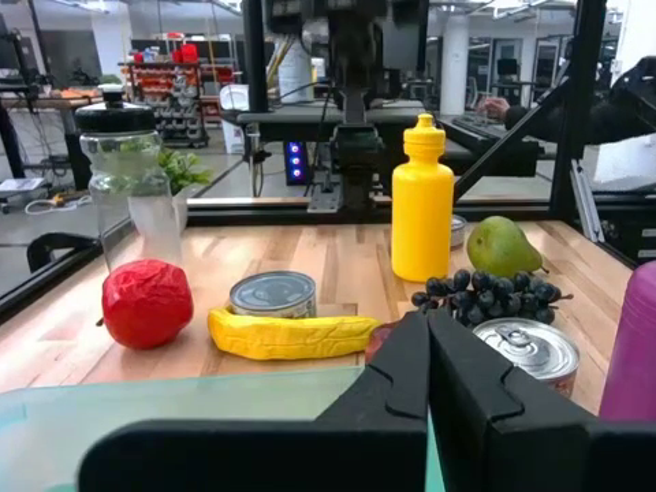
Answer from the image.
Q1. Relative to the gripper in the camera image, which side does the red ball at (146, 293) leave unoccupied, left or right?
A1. Right

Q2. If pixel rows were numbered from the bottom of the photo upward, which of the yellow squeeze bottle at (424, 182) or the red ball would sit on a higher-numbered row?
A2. The yellow squeeze bottle

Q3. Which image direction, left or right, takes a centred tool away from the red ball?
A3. Right

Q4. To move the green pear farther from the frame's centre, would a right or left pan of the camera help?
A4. Left

